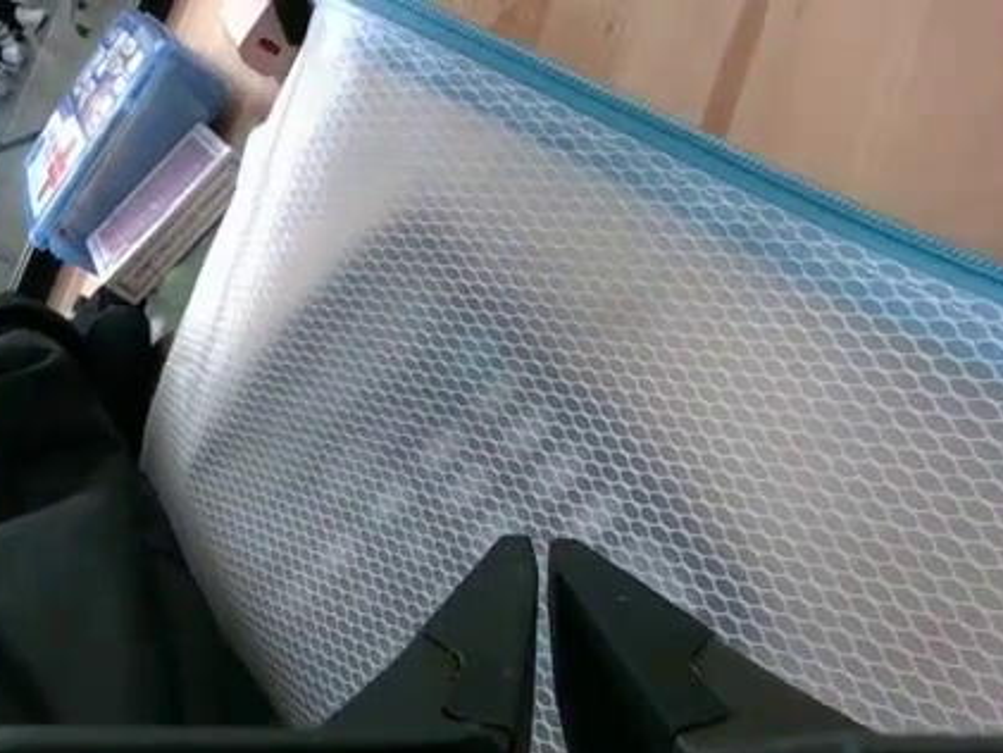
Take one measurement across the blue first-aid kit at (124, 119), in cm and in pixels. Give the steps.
True size ~ 13.1 cm
Edge pixels: (30, 237), (182, 48)
Size in the image = sqrt((182 - 30)**2 + (237 - 48)**2) = 243 px
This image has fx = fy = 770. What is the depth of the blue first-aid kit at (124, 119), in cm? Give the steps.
Distance = focal length * true size / size in the image = 770 * 13.1 / 243 = 41.5 cm
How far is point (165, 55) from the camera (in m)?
0.399
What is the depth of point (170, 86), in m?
0.407
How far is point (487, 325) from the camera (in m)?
0.204
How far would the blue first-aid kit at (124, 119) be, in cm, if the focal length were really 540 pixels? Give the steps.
Distance = focal length * true size / size in the image = 540 * 13.1 / 243 = 29.1 cm
